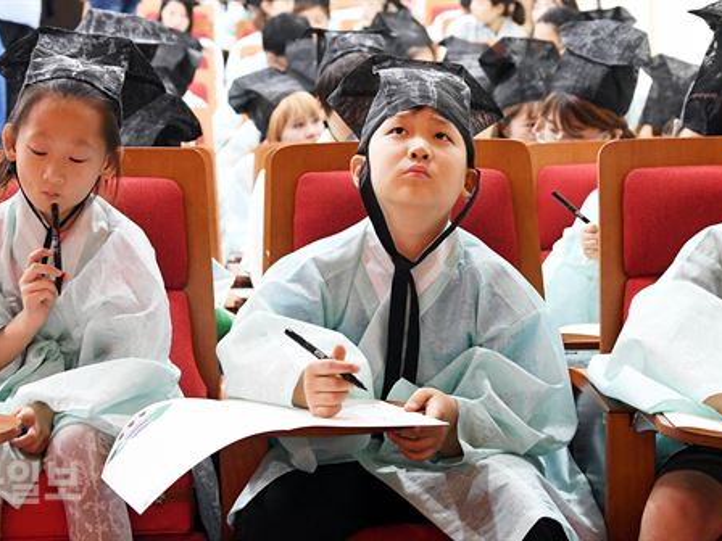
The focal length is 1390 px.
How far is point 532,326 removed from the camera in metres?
2.32

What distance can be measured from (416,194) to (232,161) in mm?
3910

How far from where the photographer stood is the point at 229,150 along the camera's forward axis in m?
6.20

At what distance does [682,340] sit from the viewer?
85.8 inches

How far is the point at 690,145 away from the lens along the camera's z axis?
8.90ft

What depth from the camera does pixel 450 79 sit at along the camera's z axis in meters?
2.37

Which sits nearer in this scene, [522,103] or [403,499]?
[403,499]

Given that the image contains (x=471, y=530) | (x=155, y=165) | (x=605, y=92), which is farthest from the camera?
(x=605, y=92)

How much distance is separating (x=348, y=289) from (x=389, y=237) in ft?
0.36

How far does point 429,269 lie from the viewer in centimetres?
235

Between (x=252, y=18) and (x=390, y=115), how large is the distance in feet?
14.4

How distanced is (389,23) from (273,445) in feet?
14.1

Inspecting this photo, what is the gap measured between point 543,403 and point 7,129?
1.00 meters

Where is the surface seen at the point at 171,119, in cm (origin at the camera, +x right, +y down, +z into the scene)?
(-40, -32, 297)

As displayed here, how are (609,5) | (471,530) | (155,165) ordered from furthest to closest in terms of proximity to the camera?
1. (609,5)
2. (155,165)
3. (471,530)

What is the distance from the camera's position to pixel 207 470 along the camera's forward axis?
7.40 ft

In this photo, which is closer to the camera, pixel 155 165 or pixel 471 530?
pixel 471 530

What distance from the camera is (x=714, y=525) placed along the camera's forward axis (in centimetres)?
208

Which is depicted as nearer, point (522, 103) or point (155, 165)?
point (155, 165)

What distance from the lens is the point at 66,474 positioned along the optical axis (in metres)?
2.08

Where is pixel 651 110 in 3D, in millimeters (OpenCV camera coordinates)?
(1217, -671, 5770)

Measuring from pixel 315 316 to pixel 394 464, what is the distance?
0.29 meters

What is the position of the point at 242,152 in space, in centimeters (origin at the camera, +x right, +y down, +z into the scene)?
(-52, -52, 615)
